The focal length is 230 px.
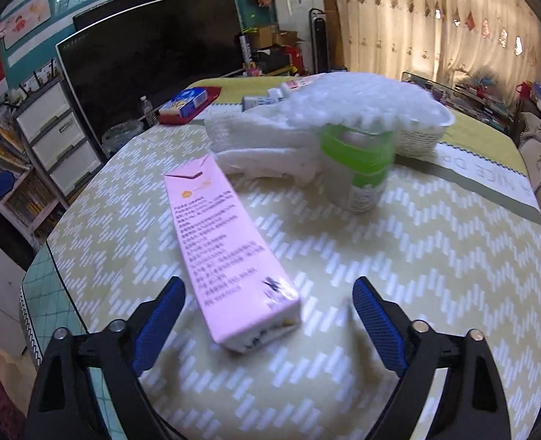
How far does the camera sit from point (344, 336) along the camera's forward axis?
116 millimetres

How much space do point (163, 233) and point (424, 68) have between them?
2.893 meters

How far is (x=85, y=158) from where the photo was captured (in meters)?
0.988

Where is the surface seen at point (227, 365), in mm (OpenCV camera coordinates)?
(-25, 87, 113)

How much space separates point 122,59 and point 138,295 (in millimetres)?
1638

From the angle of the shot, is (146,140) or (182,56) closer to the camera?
(146,140)

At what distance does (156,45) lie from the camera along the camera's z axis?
108.0 cm

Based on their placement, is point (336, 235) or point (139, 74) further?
point (139, 74)

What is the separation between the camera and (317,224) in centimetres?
16.9

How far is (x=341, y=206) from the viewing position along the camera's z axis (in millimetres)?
170

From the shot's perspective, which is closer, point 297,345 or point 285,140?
point 297,345

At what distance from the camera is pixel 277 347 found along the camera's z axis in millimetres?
118

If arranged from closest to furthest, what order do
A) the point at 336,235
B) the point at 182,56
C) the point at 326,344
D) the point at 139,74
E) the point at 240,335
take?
the point at 240,335 → the point at 326,344 → the point at 336,235 → the point at 139,74 → the point at 182,56

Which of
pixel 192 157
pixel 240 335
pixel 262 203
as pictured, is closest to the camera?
pixel 240 335

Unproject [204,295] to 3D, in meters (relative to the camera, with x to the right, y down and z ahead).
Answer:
(-0.029, 0.033, 0.091)

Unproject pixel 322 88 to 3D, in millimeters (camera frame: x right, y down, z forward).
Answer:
(33, -84, 125)

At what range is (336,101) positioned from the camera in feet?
0.352

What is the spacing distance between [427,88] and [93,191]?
8.725 ft

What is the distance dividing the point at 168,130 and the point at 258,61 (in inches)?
72.08

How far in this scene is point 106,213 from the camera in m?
0.216

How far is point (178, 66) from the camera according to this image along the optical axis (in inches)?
52.01

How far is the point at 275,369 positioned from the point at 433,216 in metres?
0.169

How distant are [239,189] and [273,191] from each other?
0.032 meters
